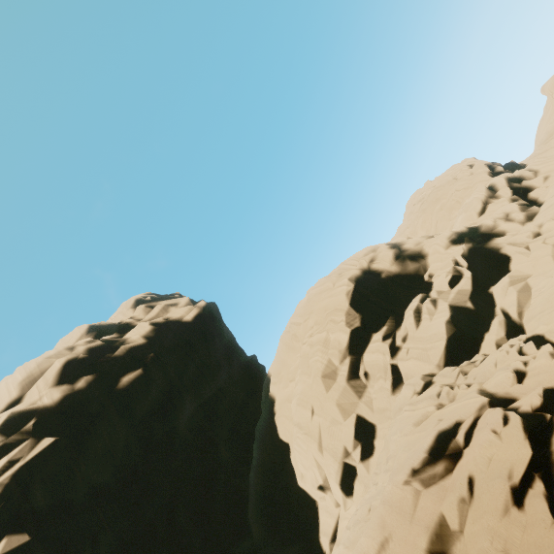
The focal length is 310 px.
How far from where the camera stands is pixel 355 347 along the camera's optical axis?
16.8 metres

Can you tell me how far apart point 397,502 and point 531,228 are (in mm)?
21532

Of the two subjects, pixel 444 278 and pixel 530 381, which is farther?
pixel 444 278

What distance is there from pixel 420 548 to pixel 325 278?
58.9ft

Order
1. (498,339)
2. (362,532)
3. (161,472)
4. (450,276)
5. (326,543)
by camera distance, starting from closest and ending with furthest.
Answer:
(362,532)
(498,339)
(326,543)
(450,276)
(161,472)

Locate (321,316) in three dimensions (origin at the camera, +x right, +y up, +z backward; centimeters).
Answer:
(280, -252, -1940)

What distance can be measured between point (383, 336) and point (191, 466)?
16887 millimetres

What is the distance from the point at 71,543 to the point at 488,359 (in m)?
21.4

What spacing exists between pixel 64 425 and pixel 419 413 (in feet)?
70.5

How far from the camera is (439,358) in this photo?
14.0 m

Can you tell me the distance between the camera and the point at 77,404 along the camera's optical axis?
2215 centimetres

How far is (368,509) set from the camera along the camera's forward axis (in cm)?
941

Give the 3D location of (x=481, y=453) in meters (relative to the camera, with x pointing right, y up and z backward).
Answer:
(5.08, -4.39, -7.63)

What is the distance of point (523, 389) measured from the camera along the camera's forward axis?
9.44 meters

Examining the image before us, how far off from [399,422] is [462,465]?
349 cm

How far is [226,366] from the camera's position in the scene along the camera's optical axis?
3196 cm

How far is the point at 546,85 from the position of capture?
43640 millimetres

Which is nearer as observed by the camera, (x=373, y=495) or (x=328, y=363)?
(x=373, y=495)

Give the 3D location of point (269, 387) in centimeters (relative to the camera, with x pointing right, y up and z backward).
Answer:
(-60, -871, -2425)

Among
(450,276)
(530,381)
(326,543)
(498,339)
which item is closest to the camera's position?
(530,381)

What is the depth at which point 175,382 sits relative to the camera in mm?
26219

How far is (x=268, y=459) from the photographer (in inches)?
793

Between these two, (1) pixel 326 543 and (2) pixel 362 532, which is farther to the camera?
(1) pixel 326 543
